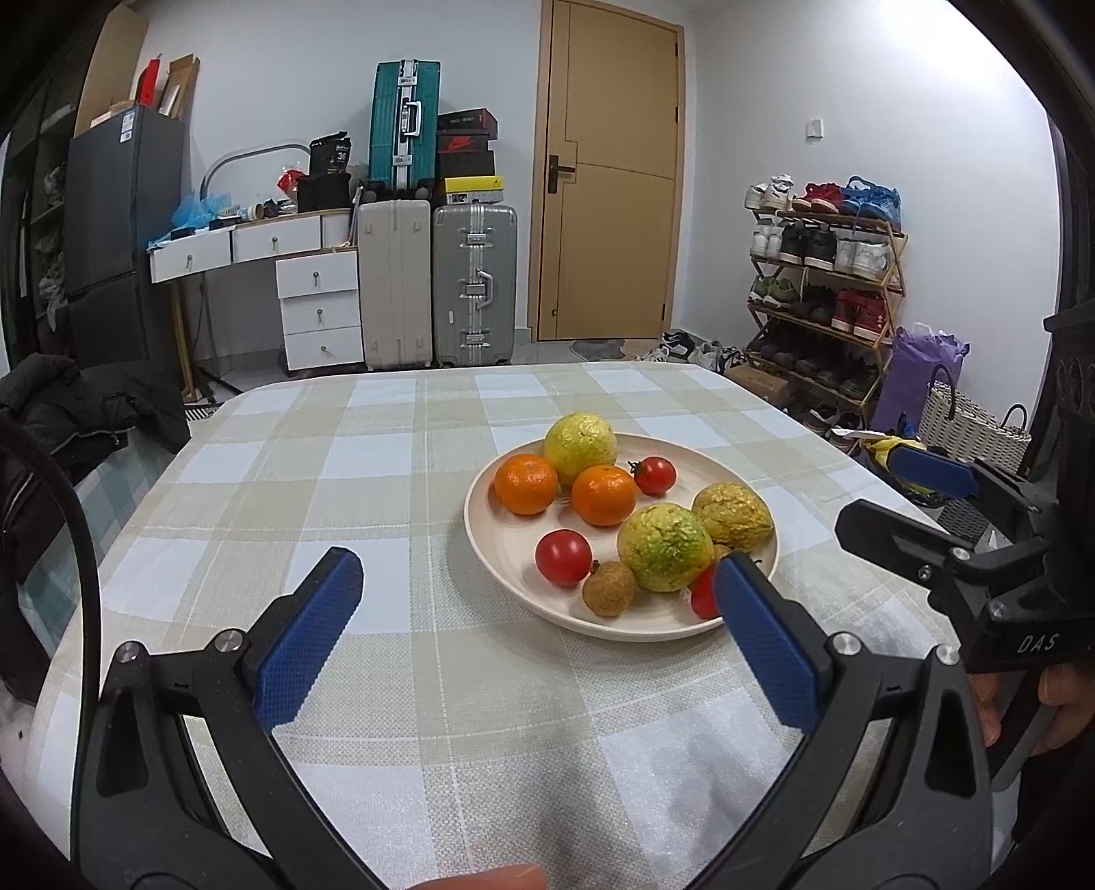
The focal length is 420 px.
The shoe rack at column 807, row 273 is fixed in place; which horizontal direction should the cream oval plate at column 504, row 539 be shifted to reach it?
Right
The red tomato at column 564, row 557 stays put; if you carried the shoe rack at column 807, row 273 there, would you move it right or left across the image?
Left
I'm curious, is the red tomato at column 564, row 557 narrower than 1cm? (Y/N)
N
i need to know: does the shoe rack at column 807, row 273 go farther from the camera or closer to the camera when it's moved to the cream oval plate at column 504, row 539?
Closer
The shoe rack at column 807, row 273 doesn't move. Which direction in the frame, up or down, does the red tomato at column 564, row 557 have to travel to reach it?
Up
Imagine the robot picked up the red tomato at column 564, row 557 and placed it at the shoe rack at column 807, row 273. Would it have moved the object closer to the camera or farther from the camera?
Farther
